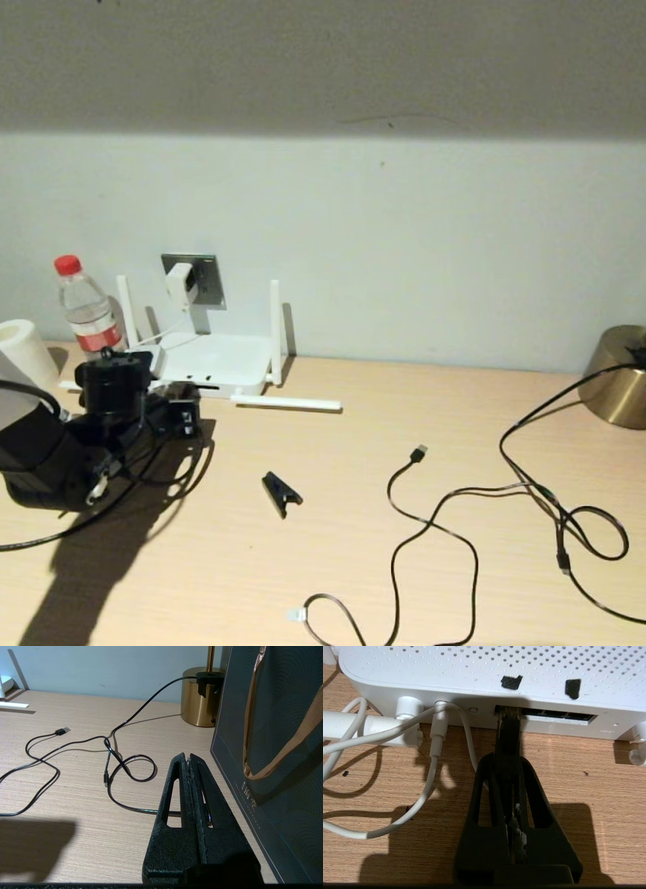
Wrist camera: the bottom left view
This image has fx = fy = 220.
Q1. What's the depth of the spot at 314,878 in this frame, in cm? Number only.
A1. 21.7

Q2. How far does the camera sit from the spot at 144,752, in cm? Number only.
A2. 47.0

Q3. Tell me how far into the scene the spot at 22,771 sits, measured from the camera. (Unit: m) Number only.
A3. 0.420

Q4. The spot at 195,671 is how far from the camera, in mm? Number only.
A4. 529

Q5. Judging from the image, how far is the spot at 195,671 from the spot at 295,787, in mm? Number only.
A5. 399

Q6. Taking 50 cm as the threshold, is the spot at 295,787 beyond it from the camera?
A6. No.

